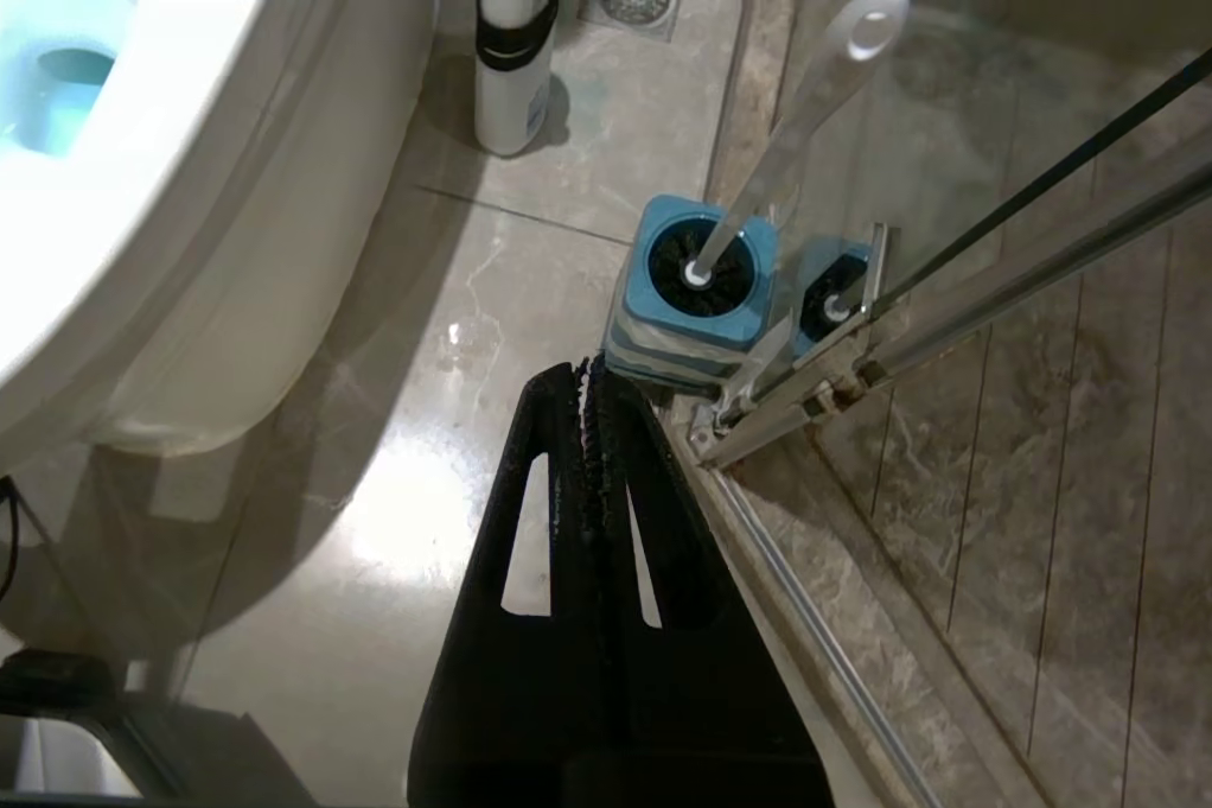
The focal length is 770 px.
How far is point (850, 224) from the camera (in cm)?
41.3
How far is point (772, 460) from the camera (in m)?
0.621
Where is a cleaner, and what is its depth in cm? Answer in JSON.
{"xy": [524, 37], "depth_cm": 56.5}
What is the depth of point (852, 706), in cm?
57.9
